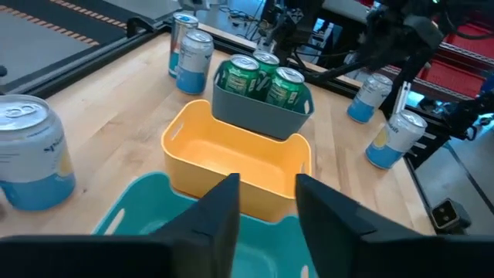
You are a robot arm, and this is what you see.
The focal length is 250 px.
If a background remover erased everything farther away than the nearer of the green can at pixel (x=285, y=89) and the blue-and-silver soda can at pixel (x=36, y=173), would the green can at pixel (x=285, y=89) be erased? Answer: Yes
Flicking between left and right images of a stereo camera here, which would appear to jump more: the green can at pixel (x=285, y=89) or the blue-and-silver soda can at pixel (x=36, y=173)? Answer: The blue-and-silver soda can
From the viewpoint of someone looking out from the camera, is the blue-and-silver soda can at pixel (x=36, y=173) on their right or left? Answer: Left
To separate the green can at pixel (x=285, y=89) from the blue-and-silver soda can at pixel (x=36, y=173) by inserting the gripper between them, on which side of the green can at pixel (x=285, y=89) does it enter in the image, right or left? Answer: Left
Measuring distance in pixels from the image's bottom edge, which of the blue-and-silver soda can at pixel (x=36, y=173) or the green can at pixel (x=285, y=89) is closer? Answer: The blue-and-silver soda can
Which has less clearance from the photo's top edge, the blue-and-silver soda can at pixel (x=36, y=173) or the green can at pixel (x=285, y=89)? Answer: The green can
